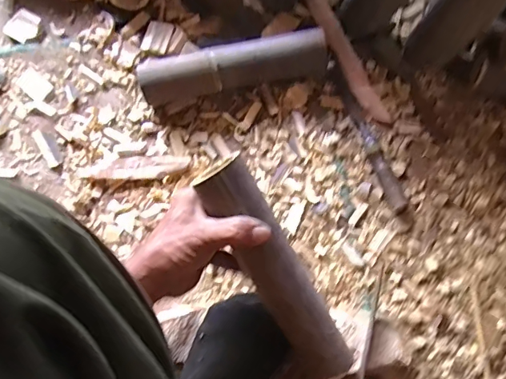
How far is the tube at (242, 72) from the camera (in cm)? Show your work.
Endpoints: (139, 87), (327, 51)
Actual size ≈ 27.9 cm
Size in the image = √((327 - 139)² + (87 - 51)²) = 191 px
Focal length ≈ 450 px
Depth = focal length · actual size / size in the image = 450 · 27.9 / 191 = 65.7 cm
